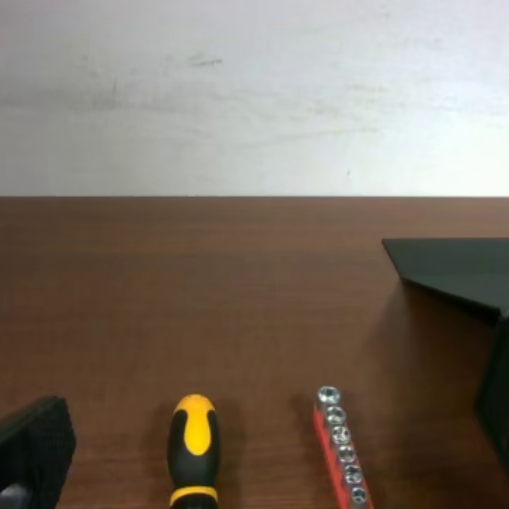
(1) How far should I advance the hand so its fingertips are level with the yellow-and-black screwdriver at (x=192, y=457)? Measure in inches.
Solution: About 4.2 inches along the axis.
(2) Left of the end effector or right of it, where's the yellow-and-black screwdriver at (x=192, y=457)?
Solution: left
